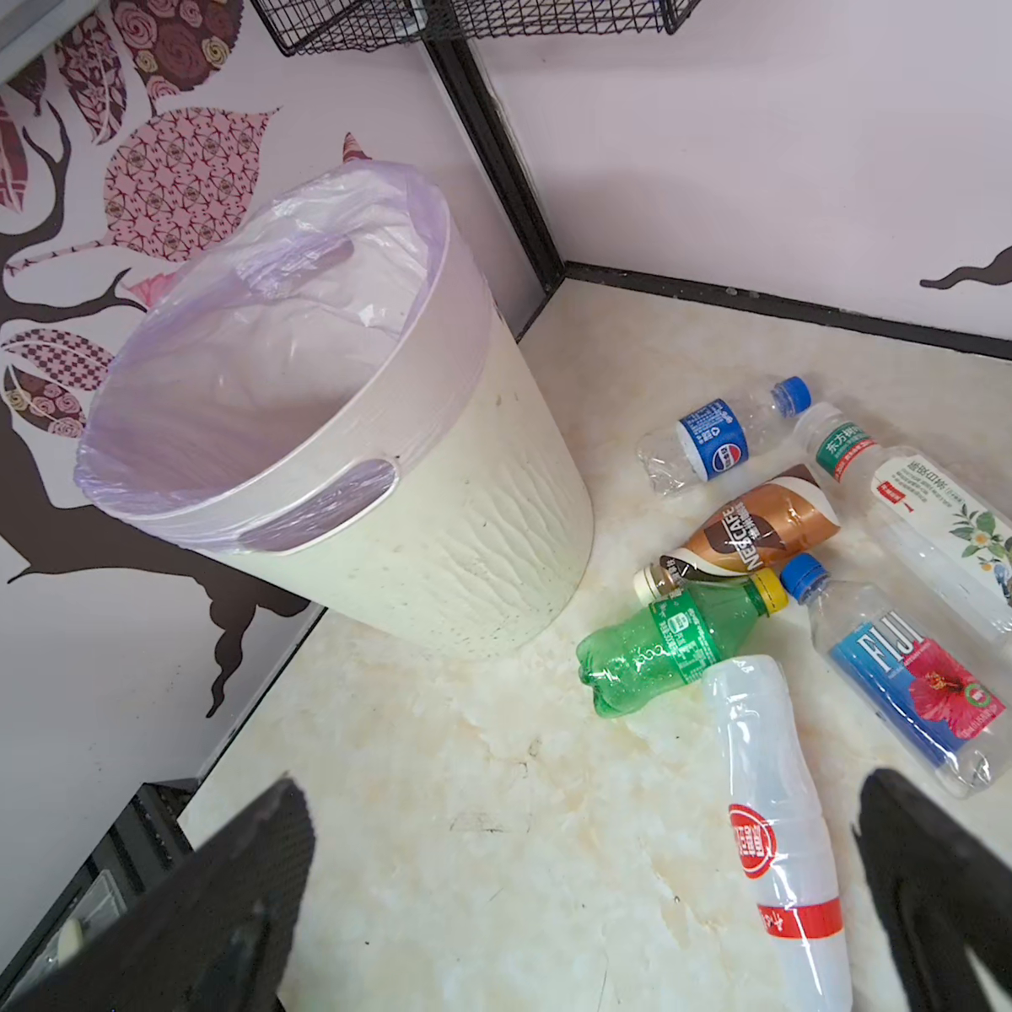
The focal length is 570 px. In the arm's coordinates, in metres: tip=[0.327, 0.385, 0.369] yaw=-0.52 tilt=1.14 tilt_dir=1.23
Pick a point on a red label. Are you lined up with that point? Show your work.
Red label: pixel (754, 834)
Going straight down, the gripper lands at: (766, 895)
Error right in the image ≈ -0.001 m
Error up in the image ≈ 0.027 m
Image right, in the arm's axes = (cos(yaw), sin(yaw)) = (cos(-0.52), sin(-0.52)) = (0.868, -0.497)
Image up, in the arm's axes = (-sin(yaw), cos(yaw)) = (0.497, 0.868)
Move = error right * image right + error up * image up = -0.001 * (0.868, -0.497) + 0.027 * (0.497, 0.868) = (0.013, 0.024) m
Goal = tip + move = (0.327, 0.385) + (0.013, 0.024) = (0.340, 0.409) m
Distance to move = sqrt(0.013^2 + 0.024^2) = 0.027 m
Lined up (within 0.02 m)? 0.027 >= 0.02, so no
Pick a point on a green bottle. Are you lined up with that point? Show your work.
Green bottle: pixel (647, 655)
Going straight down, the gripper lands at: (766, 895)
Error right in the image ≈ -0.056 m
Error up in the image ≈ 0.134 m
Image right, in the arm's axes = (cos(yaw), sin(yaw)) = (cos(-0.52), sin(-0.52)) = (0.868, -0.497)
Image up, in the arm's axes = (-sin(yaw), cos(yaw)) = (0.497, 0.868)
Move = error right * image right + error up * image up = -0.056 * (0.868, -0.497) + 0.134 * (0.497, 0.868) = (0.018, 0.144) m
Goal = tip + move = (0.327, 0.385) + (0.018, 0.144) = (0.345, 0.529) m
Distance to move = sqrt(0.018^2 + 0.144^2) = 0.145 m
Lined up (within 0.02 m)? 0.145 >= 0.02, so no
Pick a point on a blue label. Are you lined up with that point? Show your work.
Blue label: pixel (709, 423)
Going straight down, the gripper lands at: (766, 895)
Error right in the image ≈ 0.016 m, ignoring height (the point only appears left of the landing spot because of the viewpoint)
Error up in the image ≈ 0.311 m
Image right, in the arm's axes = (cos(yaw), sin(yaw)) = (cos(-0.52), sin(-0.52)) = (0.868, -0.497)
Image up, in the arm's axes = (-sin(yaw), cos(yaw)) = (0.497, 0.868)
Move = error right * image right + error up * image up = 0.016 * (0.868, -0.497) + 0.311 * (0.497, 0.868) = (0.168, 0.262) m
Goal = tip + move = (0.327, 0.385) + (0.168, 0.262) = (0.495, 0.647) m
Distance to move = sqrt(0.168^2 + 0.262^2) = 0.311 m
Lined up (within 0.02 m)? 0.311 >= 0.02, so no
